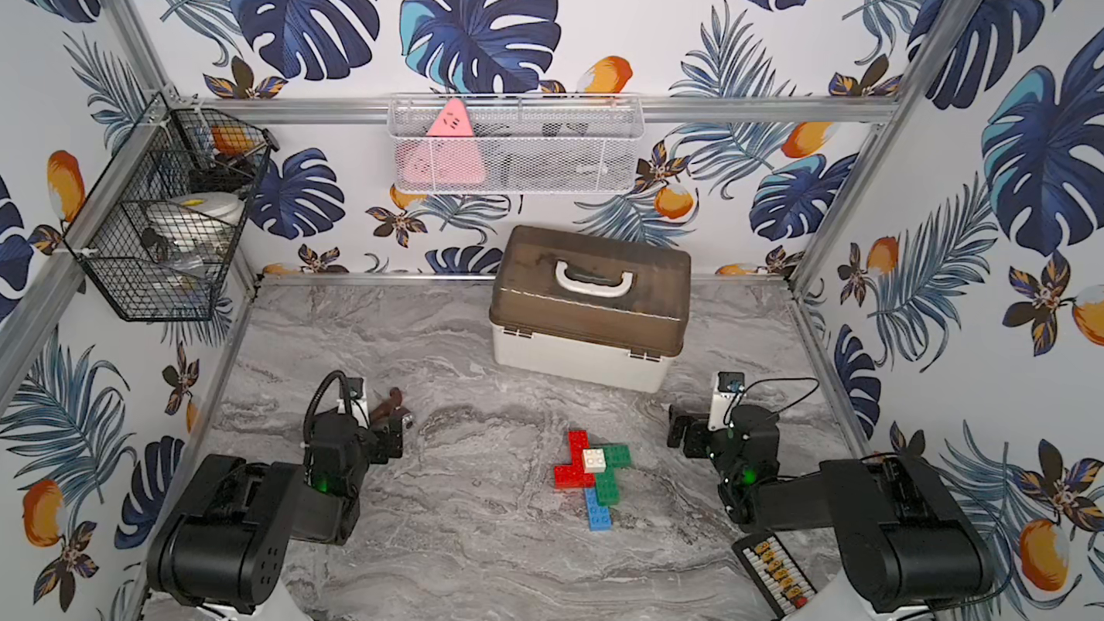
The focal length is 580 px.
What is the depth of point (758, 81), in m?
0.933
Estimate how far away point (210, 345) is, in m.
1.133
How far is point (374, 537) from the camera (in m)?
0.891
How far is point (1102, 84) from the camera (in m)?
0.641
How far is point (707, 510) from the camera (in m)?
0.917
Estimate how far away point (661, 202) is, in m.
1.127
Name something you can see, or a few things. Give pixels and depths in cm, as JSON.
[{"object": "black wire basket", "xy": [158, 237], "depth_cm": 84.4}, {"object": "white bowl in basket", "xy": [187, 220], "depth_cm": 81.1}, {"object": "black abacus tray", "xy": [767, 559], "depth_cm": 85.1}, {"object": "brown lid storage box", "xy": [566, 308], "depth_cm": 92.8}, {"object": "brown wooden stamp", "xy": [384, 410], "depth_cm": 100.5}, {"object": "pink triangle card", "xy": [449, 154], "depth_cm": 91.1}]
